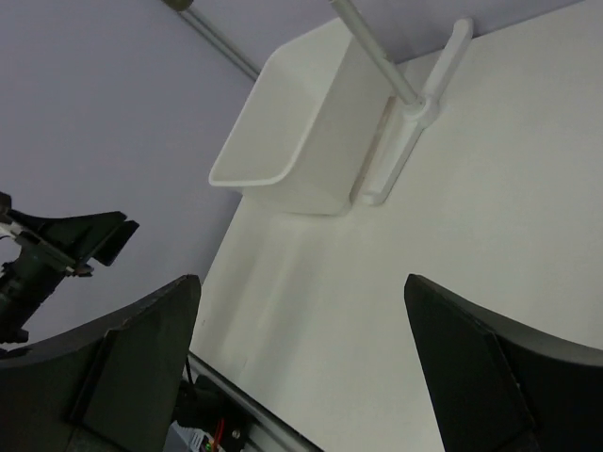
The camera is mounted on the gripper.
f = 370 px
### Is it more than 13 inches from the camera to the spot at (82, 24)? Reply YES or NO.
YES.

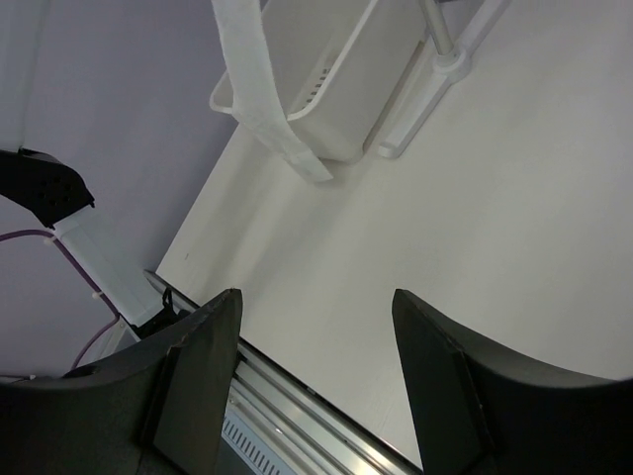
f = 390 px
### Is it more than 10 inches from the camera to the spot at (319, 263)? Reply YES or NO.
YES.

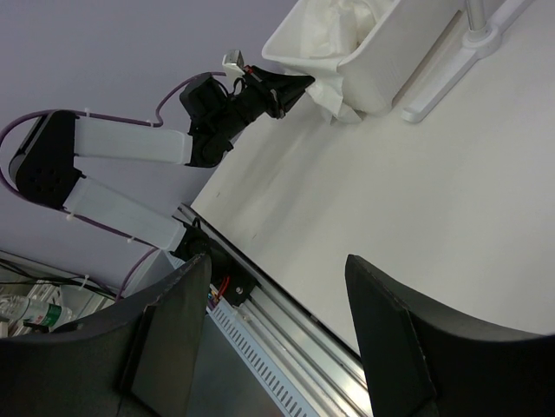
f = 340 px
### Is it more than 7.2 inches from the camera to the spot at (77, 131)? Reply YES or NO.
YES.

